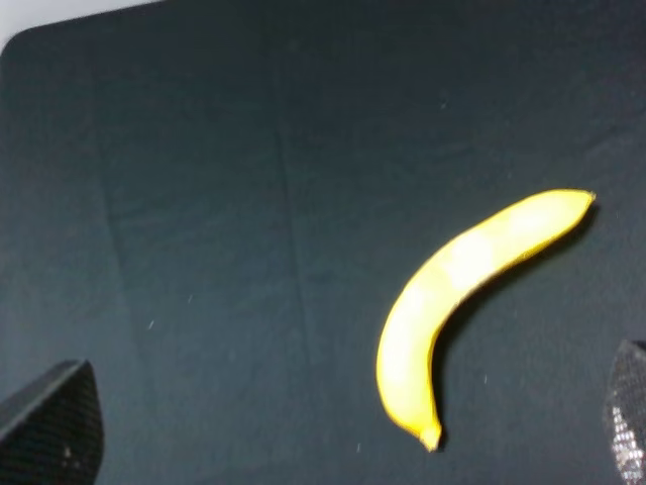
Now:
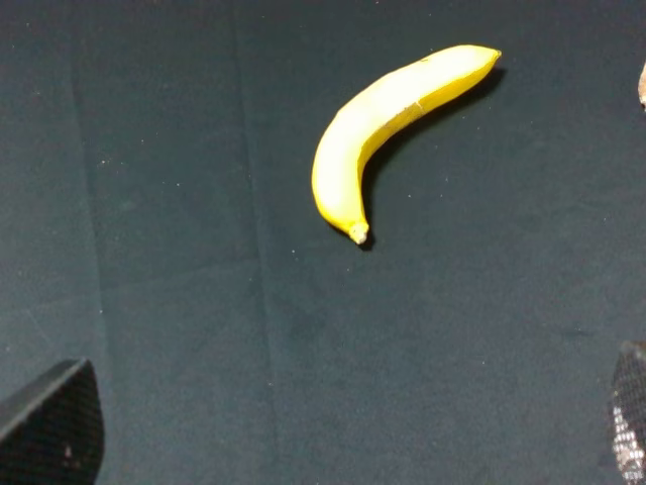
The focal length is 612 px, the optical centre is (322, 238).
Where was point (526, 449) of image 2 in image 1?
out of view
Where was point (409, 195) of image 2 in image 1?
[485, 377]
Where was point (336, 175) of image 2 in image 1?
[404, 375]
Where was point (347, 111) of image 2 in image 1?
[415, 287]
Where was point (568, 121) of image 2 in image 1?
out of view
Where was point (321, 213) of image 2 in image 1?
[387, 412]
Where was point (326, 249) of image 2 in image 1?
[393, 445]
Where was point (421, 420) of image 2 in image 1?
out of view
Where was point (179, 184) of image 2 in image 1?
[230, 355]
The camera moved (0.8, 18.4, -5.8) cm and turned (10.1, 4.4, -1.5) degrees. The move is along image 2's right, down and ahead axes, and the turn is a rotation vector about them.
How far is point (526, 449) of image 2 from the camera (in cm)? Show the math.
Match in image 1: out of view, so can't triangulate
Estimated depth ~ 34.0 cm
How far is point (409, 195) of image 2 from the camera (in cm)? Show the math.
Match in image 1: (485, 377)
Lens distortion: small
Without the rotation = (485, 377) rotated by (-10.1, -4.4, 1.5) degrees = (438, 497)
Disparity in y = 497 - 195 = 302 px
Pixels from centre = 497 - 238 = 259 px
Depth = (focal length * move down - pixels from centre * move ahead) / disparity = (612 * 18.4 - 259 * (-5.8)) / 302 = (11260.8 - (-1502.2)) / 302 = 12763 / 302 = 42.3 cm
